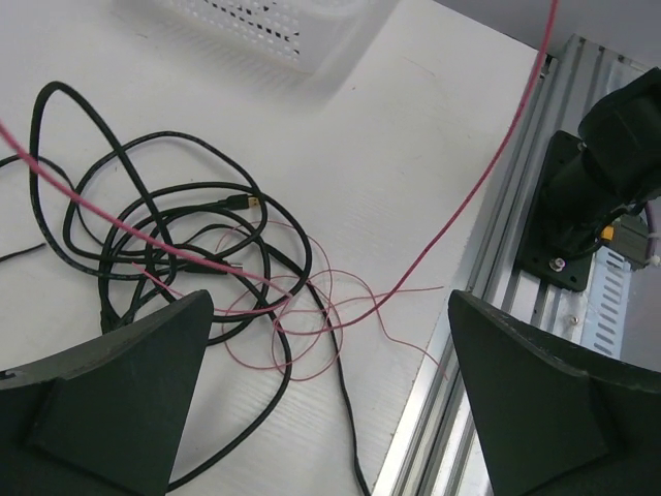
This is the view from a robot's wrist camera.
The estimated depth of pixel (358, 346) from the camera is 13.3 inches.
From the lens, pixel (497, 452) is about 4.2 inches away.
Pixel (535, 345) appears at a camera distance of 3.6 inches.
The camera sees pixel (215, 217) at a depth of 14.5 inches.
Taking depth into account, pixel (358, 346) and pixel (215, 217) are 6.7 inches apart.
